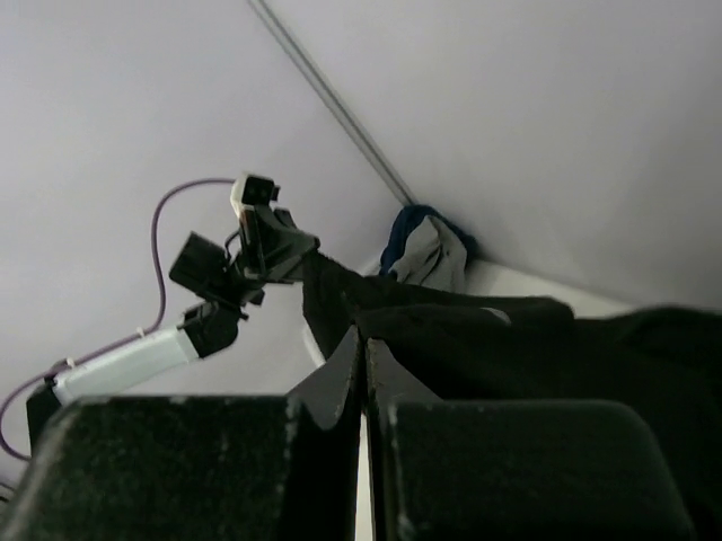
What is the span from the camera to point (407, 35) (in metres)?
0.578

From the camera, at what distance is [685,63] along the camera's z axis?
1.082 feet

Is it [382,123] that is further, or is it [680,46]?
[382,123]

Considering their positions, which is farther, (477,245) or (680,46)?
(477,245)

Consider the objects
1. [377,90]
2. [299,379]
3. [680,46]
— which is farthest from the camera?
[299,379]

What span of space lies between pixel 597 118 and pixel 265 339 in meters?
0.817

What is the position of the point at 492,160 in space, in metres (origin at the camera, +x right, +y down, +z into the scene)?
(0.186, -0.168, 0.650)

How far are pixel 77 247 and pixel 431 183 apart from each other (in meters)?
0.707

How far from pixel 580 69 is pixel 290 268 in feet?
1.202

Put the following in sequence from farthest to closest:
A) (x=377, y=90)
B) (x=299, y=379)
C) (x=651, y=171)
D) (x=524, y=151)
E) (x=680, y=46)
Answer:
(x=299, y=379) > (x=377, y=90) > (x=524, y=151) > (x=651, y=171) > (x=680, y=46)

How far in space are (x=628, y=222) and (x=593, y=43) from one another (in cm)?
22.4

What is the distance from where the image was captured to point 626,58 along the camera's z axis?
36.3 cm

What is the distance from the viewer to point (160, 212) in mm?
880

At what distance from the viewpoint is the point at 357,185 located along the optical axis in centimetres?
102.0

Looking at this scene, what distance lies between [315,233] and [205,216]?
0.786ft

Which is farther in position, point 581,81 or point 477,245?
point 477,245

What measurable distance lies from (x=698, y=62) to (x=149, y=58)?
848 mm

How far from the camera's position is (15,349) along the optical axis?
84.6 centimetres

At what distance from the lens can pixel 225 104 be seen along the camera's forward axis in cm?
87.7

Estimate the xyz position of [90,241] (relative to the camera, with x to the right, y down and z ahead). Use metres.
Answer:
(-0.535, -0.063, 0.849)

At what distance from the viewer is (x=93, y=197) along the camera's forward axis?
833mm

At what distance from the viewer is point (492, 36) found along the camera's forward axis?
0.462 m

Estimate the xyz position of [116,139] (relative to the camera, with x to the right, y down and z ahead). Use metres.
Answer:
(-0.470, -0.255, 0.824)
